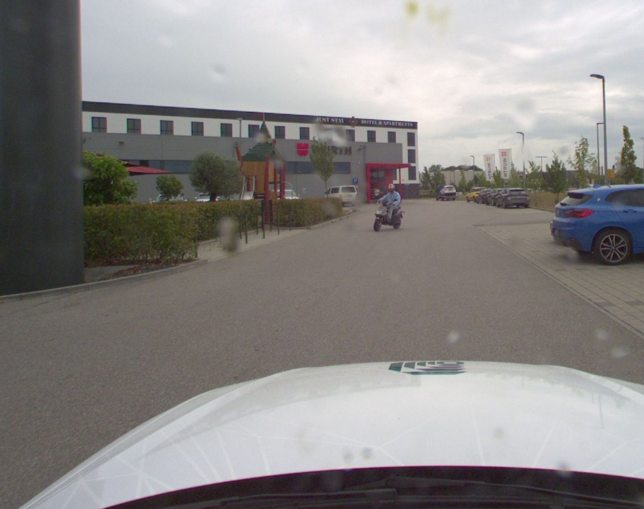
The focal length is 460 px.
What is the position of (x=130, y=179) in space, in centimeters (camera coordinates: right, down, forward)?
(-453, -189, 1238)

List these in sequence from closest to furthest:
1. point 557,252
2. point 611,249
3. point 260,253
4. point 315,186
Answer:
point 611,249 < point 557,252 < point 260,253 < point 315,186

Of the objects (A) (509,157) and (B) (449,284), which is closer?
(B) (449,284)

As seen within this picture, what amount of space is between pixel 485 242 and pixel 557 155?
31.6m

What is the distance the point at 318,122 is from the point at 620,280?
2953 inches

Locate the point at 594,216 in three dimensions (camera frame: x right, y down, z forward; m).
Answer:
(5.18, -0.65, 7.92)

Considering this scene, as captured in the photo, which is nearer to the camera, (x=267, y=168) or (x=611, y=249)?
(x=611, y=249)

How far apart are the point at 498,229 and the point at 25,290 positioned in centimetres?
1314

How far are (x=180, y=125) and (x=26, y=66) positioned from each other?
2667 inches

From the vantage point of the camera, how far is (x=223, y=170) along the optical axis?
56.2 ft

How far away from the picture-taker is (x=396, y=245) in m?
12.2

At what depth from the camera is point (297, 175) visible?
1876 inches

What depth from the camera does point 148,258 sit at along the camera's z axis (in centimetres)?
1040

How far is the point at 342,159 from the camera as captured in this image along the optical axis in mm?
48866

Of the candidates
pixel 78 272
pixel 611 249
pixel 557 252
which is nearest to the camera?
pixel 611 249

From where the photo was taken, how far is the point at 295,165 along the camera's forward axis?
47556 millimetres

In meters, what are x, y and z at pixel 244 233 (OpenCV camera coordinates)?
(-2.47, -0.78, 16.72)

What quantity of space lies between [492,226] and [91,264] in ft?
42.6

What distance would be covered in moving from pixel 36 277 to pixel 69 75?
3273 millimetres

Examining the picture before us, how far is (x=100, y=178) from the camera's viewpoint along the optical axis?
11310 mm

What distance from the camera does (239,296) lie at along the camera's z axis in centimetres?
696

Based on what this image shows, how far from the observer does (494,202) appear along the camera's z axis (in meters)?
36.0

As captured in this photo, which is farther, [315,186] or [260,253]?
[315,186]
